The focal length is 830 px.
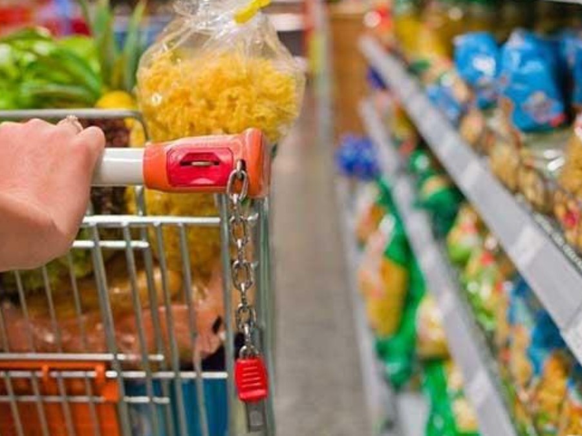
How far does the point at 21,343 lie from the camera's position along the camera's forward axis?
915 mm

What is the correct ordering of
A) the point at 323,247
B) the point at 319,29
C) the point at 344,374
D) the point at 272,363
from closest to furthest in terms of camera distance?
the point at 272,363 → the point at 344,374 → the point at 323,247 → the point at 319,29

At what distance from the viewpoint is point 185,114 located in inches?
32.0

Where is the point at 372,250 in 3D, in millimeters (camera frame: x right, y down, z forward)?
(256, 101, 2614)

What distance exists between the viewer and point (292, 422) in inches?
84.9

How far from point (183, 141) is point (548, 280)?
556 mm

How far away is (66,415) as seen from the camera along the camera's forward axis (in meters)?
0.90

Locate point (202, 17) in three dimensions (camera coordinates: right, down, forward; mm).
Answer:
(-92, -210, 866)

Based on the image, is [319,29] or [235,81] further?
[319,29]

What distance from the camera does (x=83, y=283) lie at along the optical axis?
95cm

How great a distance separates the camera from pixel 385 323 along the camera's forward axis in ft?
7.65

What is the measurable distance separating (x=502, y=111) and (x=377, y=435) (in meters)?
0.98

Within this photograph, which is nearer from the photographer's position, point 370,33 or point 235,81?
point 235,81

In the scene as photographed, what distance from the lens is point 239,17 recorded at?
81 cm

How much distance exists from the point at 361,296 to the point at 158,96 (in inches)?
80.9

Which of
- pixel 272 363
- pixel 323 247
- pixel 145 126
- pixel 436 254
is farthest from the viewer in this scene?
pixel 323 247

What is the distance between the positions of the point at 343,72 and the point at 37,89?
3.23m

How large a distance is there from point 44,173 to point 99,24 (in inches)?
21.7

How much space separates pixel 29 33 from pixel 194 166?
57cm

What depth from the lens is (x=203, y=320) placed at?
908 millimetres

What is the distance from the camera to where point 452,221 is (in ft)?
6.70

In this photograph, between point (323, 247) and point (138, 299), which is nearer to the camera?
point (138, 299)

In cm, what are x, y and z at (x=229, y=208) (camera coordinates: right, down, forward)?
(-6, -1, 75)
